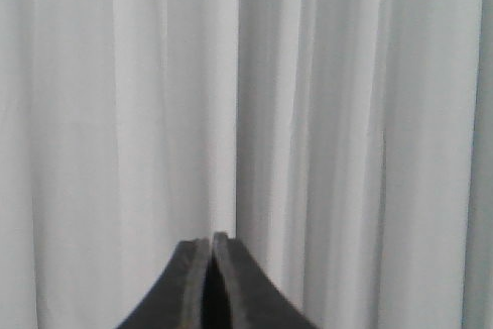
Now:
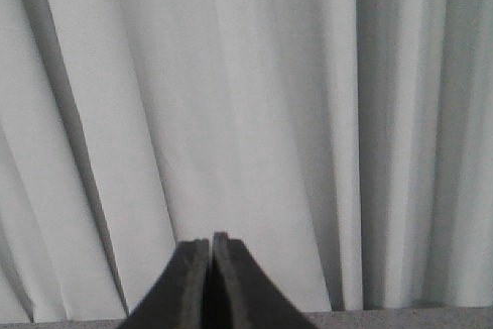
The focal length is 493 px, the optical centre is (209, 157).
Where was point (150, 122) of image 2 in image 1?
[38, 267]
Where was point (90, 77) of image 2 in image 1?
out of view
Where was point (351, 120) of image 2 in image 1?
hidden
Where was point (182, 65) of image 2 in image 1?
[79, 214]
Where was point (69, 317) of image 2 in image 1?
out of view
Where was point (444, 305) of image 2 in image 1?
out of view
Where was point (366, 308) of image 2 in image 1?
out of view
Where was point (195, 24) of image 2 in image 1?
[96, 180]
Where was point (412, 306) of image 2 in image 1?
out of view
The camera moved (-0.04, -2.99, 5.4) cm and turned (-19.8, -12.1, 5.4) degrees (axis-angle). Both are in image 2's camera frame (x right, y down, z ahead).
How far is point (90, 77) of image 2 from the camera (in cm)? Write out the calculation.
In image 1: out of view, so can't triangulate
Depth by eye ≈ 54.5 cm
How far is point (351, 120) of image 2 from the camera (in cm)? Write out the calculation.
In image 1: hidden, so can't triangulate
Depth by eye ≈ 56.8 cm
